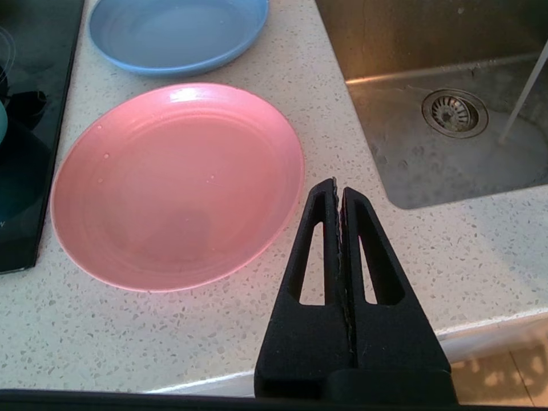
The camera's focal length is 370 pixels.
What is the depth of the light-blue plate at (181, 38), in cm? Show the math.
Physical size ≈ 17.3 cm
Edge pixels: (91, 38), (256, 38)
Size in the image = 256 − 91 = 165 px
Distance = focal length × physical size / size in the image = 370 × 17.3 / 165 = 38.8 cm
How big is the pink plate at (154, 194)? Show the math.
Physical size ≈ 19.8 cm
Edge pixels: (54, 228), (300, 146)
Size in the image = √((300 − 54)² + (228 − 146)²) = 259 px
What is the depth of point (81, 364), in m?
0.251
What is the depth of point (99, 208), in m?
0.300
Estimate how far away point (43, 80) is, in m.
0.386
